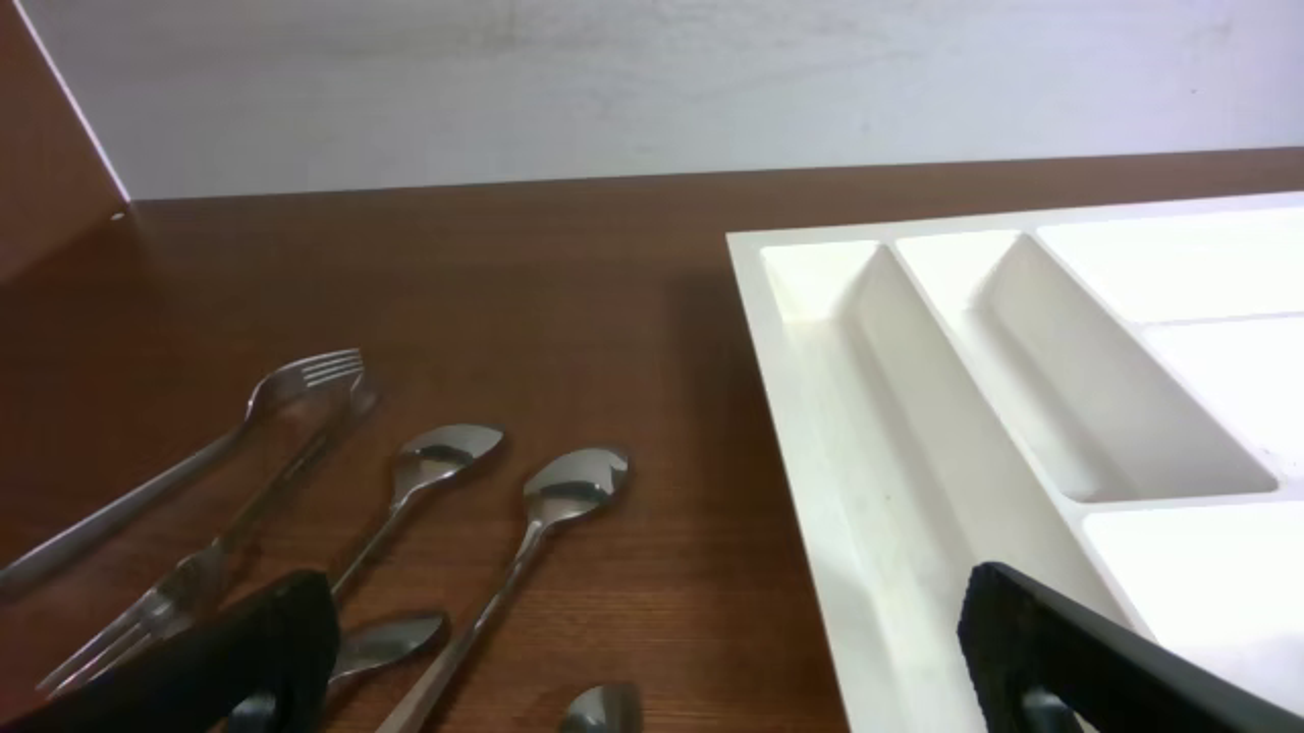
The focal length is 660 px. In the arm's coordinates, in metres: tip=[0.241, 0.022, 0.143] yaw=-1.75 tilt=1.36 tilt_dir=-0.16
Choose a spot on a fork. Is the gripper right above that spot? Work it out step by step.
Fork: at (306, 383)
Going straight down, the gripper lands: below the image
Offset right in the image ≈ -0.220 m
Offset up in the image ≈ 0.252 m
Image right, in the arm's axes = (cos(yaw), sin(yaw)) = (cos(-1.75), sin(-1.75)) = (-0.178, -0.984)
Image up, in the arm's axes = (-sin(yaw), cos(yaw)) = (0.984, -0.178)
Move = offset right * image right + offset up * image up = -0.220 * (-0.178, -0.984) + 0.252 * (0.984, -0.178) = (0.287, 0.172) m
New position = tip + move = (0.241, 0.022) + (0.287, 0.172) = (0.528, 0.194) m
Distance to move = sqrt(0.287^2 + 0.172^2) = 0.335 m
Lined up (within 0.02 m)? 0.335 >= 0.02, so no
